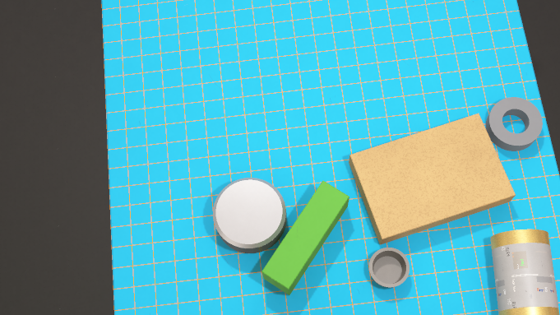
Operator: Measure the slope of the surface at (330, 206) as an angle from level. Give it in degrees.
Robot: 0°
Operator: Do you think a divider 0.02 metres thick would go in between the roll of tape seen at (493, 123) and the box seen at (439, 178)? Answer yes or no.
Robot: no
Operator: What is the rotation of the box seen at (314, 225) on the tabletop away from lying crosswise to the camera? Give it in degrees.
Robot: 57°
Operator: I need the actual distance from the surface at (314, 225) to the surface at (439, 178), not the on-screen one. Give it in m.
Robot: 0.16 metres
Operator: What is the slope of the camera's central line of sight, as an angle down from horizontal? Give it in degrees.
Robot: 70°
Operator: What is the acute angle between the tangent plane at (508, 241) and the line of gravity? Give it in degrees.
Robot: 52°
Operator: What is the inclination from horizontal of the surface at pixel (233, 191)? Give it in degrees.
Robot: 1°
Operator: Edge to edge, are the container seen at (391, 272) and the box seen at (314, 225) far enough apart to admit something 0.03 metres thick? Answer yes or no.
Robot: yes
